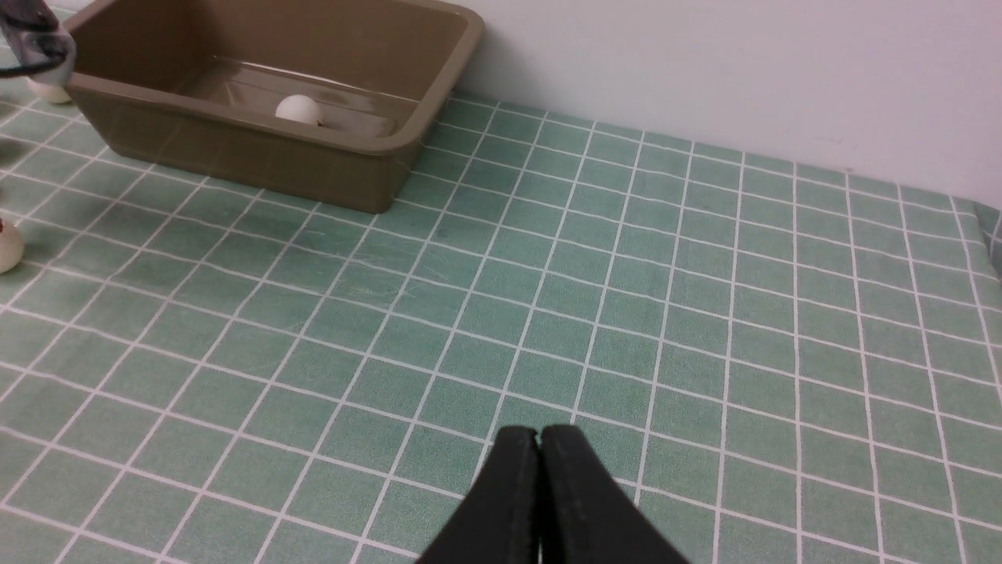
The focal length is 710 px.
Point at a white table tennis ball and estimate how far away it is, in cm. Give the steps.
Location: (297, 108)
Edge pixels: (280, 103), (321, 113)
Size in the image = sqrt((321 - 280)^2 + (113 - 103)^2) = 42 px
Physical size: about 3.6 cm
Depth = focal length * physical size / size in the image = 710 * 3.6 / 42 = 60.9 cm
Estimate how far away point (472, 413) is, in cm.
46.0
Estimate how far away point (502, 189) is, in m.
0.622
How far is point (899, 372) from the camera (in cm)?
51.8
